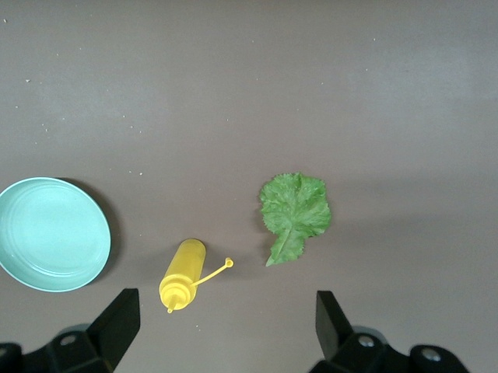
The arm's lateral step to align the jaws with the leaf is 8.6 centimetres right.
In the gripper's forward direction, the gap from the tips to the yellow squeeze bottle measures 21.1 centimetres.
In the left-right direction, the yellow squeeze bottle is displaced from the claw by 7.6 centimetres left.
